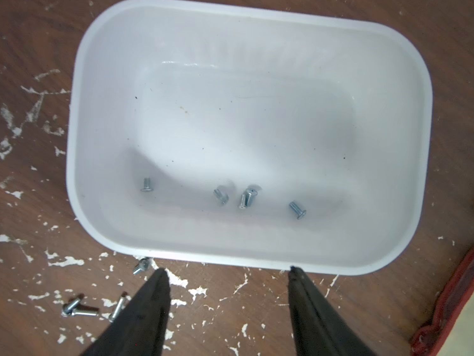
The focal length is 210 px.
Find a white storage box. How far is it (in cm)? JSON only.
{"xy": [249, 261], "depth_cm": 14.7}
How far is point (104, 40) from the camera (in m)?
0.14
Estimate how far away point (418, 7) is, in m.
0.21
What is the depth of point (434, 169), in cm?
21.3
